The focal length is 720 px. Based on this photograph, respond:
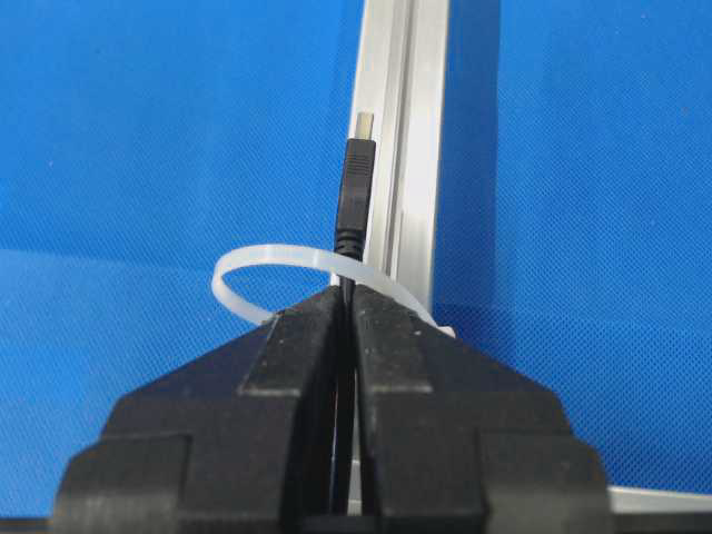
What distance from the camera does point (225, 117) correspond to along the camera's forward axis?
0.855 ft

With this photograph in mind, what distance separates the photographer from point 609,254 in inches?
9.29

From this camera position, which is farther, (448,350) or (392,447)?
(448,350)

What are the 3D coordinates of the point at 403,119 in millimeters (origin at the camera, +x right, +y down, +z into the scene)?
(17, -51, 233)

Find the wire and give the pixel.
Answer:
(357, 183)

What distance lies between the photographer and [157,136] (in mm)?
257

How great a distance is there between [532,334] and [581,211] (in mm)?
49

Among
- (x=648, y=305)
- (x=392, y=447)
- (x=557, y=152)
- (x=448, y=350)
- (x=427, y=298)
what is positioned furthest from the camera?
(x=557, y=152)

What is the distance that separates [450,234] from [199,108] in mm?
102

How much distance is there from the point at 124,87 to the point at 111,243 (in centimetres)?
6.5

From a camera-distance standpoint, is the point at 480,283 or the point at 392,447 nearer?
the point at 392,447

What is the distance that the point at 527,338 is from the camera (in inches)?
8.79

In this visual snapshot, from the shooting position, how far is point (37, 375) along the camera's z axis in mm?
218

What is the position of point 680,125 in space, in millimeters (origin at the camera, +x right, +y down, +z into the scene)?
(118, -54, 258)

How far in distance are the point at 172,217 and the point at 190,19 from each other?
0.089 meters

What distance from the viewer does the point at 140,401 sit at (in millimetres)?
78

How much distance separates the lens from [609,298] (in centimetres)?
22.9

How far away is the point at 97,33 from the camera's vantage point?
277 mm
